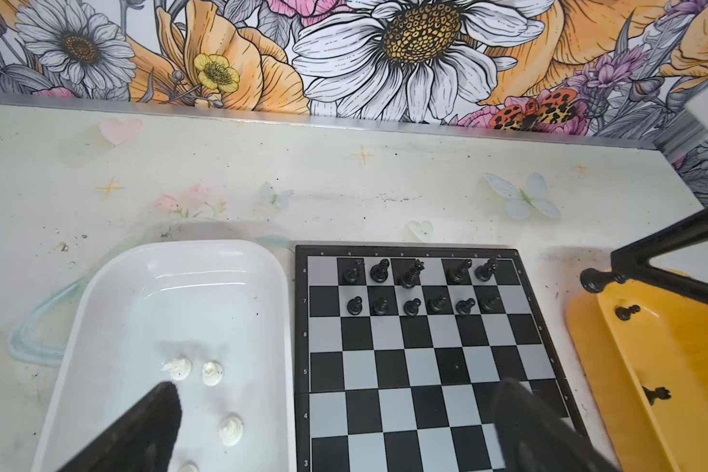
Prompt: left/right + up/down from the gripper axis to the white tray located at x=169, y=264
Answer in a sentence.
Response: The sideways and vertical offset from the gripper's axis to the white tray located at x=169, y=264 is 16.0 cm to the left and 9.0 cm down.

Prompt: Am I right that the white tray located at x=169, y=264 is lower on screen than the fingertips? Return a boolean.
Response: False.

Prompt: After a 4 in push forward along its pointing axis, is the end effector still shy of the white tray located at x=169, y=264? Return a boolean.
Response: True

